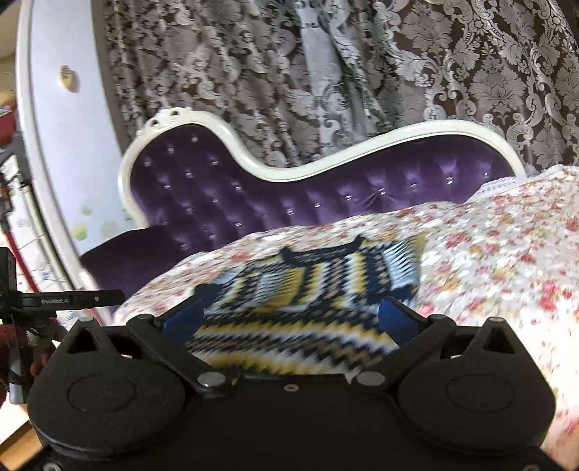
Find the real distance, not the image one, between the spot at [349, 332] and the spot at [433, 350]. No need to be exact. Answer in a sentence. As the crow flies, the spot at [349, 332] to the spot at [433, 350] is 0.24m.
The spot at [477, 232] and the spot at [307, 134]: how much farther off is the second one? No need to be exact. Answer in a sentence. The spot at [307, 134] is more remote from the camera than the spot at [477, 232] by 0.34m.
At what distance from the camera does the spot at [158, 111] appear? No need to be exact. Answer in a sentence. The estimated depth of the spot at [158, 111] from the camera is 0.86m.
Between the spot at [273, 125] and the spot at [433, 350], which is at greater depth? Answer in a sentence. Comparing how far the spot at [273, 125] and the spot at [433, 350] are from the camera, the farther is the spot at [273, 125].
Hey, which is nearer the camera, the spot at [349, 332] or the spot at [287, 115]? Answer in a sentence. From the camera's viewpoint, the closer of the spot at [349, 332] and the spot at [287, 115] is the spot at [349, 332].
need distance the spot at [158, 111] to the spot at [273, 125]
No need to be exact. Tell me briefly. Straight-line distance, the spot at [158, 111] to the spot at [273, 125]: 0.48m.
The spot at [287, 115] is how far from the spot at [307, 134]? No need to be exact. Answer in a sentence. The spot at [307, 134] and the spot at [287, 115] sit about 0.12m from each other.
